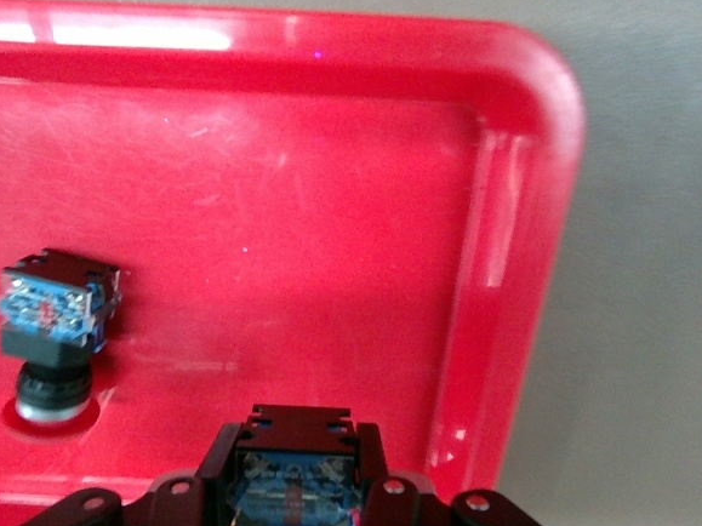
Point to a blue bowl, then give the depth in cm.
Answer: I don't see a blue bowl.
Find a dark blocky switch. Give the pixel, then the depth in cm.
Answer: (295, 480), 12.9 centimetres
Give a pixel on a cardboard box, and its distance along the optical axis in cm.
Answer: No cardboard box in view, so I can't say.
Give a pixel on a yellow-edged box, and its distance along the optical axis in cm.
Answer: The camera can't see the yellow-edged box from here.
